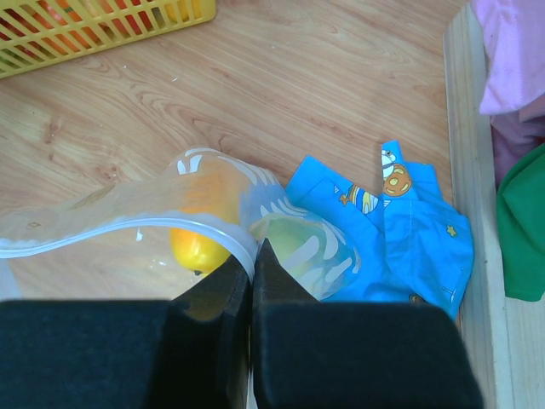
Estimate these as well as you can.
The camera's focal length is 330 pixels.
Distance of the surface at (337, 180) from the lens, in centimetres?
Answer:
37.9 centimetres
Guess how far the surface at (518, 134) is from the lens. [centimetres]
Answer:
31.1 centimetres
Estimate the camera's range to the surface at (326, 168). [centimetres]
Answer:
38.1 centimetres
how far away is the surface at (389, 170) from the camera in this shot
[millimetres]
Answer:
351 millimetres
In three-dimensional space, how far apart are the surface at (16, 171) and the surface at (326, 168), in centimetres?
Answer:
36.5 centimetres
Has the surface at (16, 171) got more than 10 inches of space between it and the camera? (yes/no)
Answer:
yes
